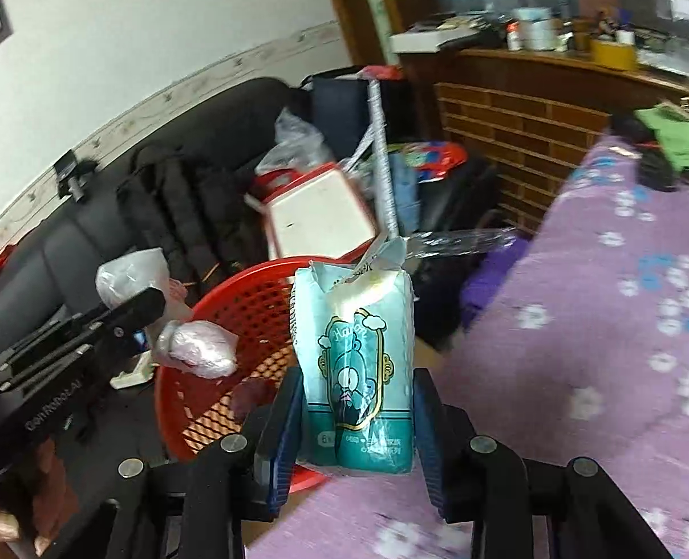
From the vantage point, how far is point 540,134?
723mm

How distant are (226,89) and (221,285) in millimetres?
1129

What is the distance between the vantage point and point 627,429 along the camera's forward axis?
157mm

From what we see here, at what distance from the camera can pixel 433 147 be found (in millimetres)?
950

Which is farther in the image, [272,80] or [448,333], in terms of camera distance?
[272,80]

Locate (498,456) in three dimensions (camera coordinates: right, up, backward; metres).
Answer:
(0.034, -0.040, -0.066)

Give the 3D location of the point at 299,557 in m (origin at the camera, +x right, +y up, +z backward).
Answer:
(-0.030, -0.172, -0.166)

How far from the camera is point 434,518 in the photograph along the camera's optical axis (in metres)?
0.16

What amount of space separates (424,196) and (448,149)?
0.19 meters

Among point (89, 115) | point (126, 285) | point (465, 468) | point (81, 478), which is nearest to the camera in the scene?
point (465, 468)

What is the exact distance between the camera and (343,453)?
9.7 cm

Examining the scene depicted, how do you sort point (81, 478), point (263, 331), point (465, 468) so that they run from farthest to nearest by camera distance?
point (81, 478)
point (263, 331)
point (465, 468)

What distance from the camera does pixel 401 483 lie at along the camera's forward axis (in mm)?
187

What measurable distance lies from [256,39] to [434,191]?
0.94 m

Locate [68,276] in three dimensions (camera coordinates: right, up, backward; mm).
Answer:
(-807, 15, -786)

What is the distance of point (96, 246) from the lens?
0.82 meters

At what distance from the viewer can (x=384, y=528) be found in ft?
0.55

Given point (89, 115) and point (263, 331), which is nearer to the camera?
point (263, 331)

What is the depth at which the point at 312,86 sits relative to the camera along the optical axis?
3.158ft

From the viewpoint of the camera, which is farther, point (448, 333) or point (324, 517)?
point (448, 333)

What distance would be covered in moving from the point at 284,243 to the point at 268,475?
0.75 metres

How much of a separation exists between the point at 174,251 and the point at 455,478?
0.80 metres

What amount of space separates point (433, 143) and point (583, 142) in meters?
0.46
